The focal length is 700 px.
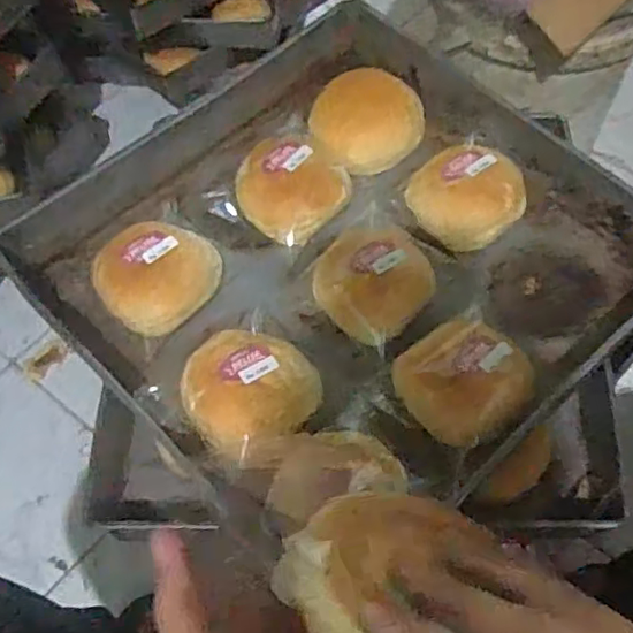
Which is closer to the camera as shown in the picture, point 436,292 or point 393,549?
point 393,549

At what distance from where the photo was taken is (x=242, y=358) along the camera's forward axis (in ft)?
1.694

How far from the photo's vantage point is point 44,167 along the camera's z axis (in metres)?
1.035

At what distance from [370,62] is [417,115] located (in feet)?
0.238

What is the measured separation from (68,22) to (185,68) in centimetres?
18.6

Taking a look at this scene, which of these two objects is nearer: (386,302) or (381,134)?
(386,302)

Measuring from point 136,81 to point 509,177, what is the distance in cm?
78.7

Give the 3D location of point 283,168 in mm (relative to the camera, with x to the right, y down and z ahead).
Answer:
(-26, -122, 598)

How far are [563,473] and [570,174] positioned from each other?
0.832 feet

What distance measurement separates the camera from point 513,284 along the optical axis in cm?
58.2

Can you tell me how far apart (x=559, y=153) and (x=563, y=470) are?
267 mm

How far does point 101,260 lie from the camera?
57.1cm

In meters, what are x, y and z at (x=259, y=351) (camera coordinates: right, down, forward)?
(-0.041, 0.027, 0.523)

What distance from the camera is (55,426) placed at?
3.238 feet

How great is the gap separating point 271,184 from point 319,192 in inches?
1.60

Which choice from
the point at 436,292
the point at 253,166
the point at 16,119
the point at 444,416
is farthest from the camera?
the point at 16,119

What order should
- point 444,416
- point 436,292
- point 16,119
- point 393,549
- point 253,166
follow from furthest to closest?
point 16,119 > point 253,166 > point 436,292 > point 444,416 > point 393,549

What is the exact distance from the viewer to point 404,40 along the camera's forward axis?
0.655 metres

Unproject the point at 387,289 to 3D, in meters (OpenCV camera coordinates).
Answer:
(0.056, -0.020, 0.540)

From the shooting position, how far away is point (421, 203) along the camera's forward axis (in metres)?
0.591

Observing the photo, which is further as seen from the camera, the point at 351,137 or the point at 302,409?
the point at 351,137

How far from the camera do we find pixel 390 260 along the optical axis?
0.546 meters

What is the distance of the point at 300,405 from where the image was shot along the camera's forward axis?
1.689 feet
